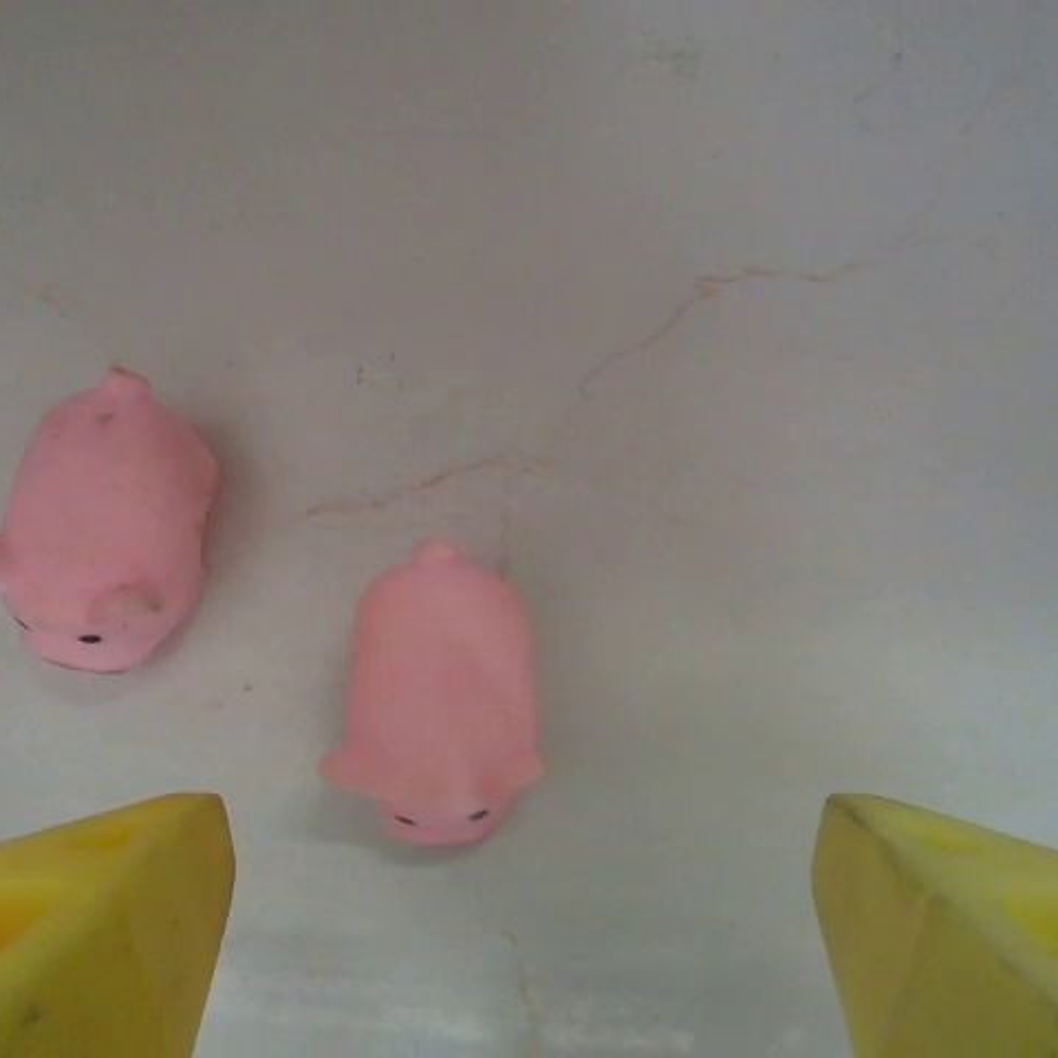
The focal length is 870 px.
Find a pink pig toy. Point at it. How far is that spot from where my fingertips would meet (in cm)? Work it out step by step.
Where the fingertips would meet: pixel (526, 838), depth: about 9.4 cm
Pink pig toy: pixel (93, 563), depth: about 13.0 cm
Forward = object depth - fingertip depth = 13.0 - 9.4 = 3.6 cm
Right of the fingertips: about -6.5 cm
Down from the fingertips: about -2.8 cm
Total distance = sqrt(forward^2 + right^2 + down^2) = sqrt(3.6^2 + (-6.5)^2 + (-2.8)^2) = 7.9 cm
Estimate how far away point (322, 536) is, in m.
0.155
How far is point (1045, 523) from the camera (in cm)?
15.2
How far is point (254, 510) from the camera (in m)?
0.156
